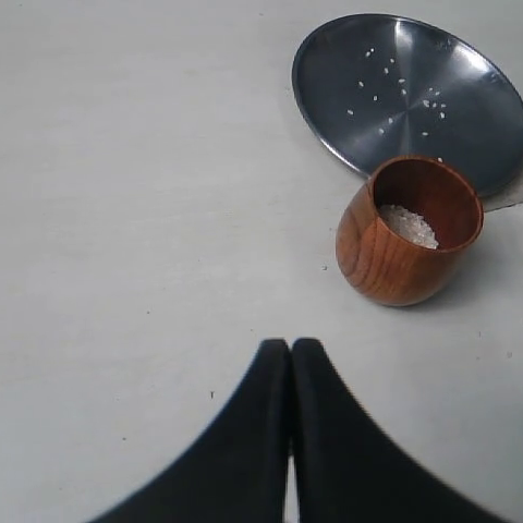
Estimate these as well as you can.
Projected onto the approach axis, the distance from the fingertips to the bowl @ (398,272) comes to 171 millimetres.
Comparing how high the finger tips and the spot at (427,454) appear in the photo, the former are higher.
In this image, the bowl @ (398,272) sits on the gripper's right.
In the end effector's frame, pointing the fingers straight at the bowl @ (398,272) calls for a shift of 62 millimetres right and 51 millimetres down.
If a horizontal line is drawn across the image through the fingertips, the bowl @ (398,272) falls above it.
